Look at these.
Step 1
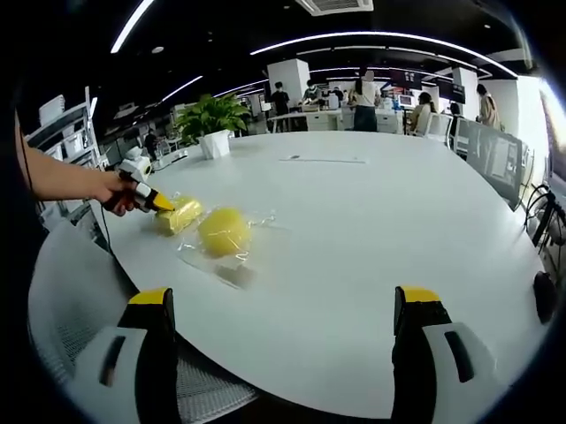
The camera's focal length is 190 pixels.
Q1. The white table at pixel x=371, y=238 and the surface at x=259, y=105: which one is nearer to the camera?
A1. the white table at pixel x=371, y=238

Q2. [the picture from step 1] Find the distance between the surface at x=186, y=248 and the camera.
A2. roughly 0.286 m

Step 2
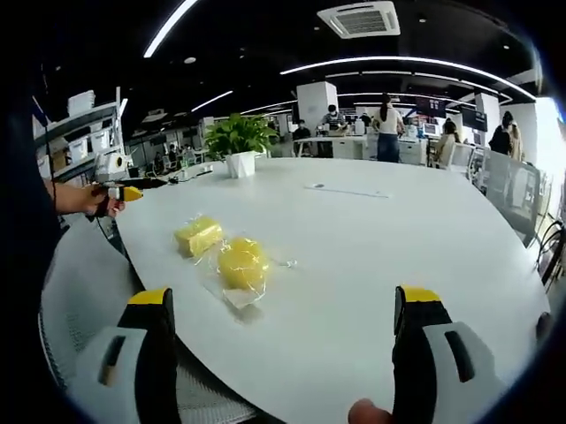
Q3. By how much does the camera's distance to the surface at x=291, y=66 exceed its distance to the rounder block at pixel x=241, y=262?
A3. roughly 3.253 m

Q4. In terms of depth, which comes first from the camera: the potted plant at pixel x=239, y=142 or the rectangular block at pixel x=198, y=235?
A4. the rectangular block

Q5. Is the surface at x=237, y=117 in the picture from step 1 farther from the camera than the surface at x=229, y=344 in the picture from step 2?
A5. yes

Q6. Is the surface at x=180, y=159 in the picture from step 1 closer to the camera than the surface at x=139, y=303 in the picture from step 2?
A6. no

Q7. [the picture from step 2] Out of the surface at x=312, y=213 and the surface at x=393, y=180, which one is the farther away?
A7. the surface at x=393, y=180

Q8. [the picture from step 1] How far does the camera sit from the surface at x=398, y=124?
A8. roughly 2.452 m

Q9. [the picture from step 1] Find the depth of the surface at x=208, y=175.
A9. roughly 0.635 m

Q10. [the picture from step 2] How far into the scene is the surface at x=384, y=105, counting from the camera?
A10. roughly 2.124 m

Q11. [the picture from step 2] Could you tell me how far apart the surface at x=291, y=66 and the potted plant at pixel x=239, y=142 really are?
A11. roughly 4.114 m

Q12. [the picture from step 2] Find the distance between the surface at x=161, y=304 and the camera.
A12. roughly 0.079 m

